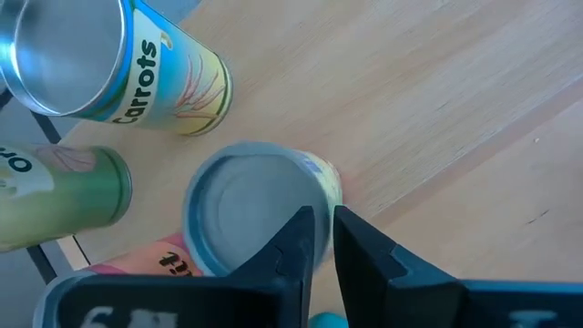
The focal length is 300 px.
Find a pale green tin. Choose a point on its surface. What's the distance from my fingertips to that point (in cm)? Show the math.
Where the fingertips would meet: pixel (321, 218), depth ≈ 11.0 cm
Pale green tin: pixel (65, 196), depth ≈ 18.7 cm
Ahead = object depth − fingertip depth = 18.7 − 11.0 = 7.7 cm
Right of the fingertips ≈ -15.7 cm
Down from the fingertips ≈ 0.0 cm
Straight-line distance = √(ahead² + right² + down²) = √(7.7² + (-15.7)² + 0.0²) = 17.5 cm
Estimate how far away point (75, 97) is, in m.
0.128
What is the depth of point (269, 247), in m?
0.071
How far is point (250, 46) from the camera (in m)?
0.209
